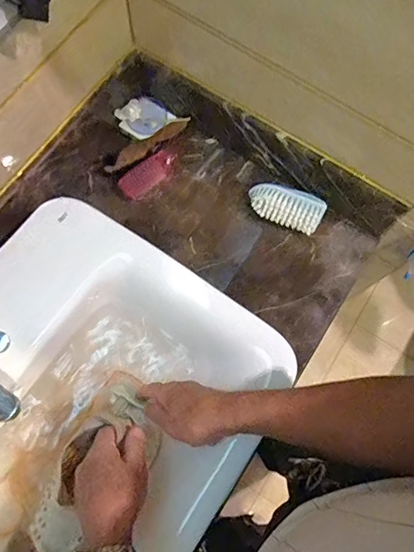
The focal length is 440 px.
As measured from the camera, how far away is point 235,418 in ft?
1.578

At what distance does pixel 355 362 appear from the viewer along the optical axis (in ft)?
4.652

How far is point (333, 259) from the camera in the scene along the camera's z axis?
76.3 centimetres

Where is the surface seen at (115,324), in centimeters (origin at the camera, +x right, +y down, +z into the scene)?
(-14.0, 7.5, 67.4)

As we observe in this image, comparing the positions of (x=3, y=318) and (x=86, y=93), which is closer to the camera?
(x=3, y=318)

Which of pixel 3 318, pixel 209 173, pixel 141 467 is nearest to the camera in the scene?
pixel 141 467

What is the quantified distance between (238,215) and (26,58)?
1.307 ft

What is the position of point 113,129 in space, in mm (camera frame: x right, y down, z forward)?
(-169, -265, 797)

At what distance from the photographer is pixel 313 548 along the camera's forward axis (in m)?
0.325

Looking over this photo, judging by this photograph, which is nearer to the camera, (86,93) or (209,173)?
(86,93)

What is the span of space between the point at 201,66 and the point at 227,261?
0.313m

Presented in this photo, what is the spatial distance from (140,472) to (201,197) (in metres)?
0.474

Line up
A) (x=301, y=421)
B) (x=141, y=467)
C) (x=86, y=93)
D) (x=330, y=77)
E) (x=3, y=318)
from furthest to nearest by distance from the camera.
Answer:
(x=86, y=93) > (x=3, y=318) > (x=330, y=77) > (x=141, y=467) > (x=301, y=421)

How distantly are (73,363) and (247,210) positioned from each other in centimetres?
38.9

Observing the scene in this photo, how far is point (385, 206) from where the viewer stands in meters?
0.709

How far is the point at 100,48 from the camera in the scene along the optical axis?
27.43 inches

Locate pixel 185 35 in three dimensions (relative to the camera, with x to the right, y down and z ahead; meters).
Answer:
(-0.033, -0.358, 0.658)

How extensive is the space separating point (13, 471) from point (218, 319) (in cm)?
36.6

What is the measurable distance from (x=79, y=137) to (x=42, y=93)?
0.382 feet

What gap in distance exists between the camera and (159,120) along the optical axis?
0.817m

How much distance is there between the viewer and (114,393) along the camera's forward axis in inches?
25.03

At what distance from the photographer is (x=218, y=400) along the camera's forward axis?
0.493m

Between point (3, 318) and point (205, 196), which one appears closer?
point (3, 318)
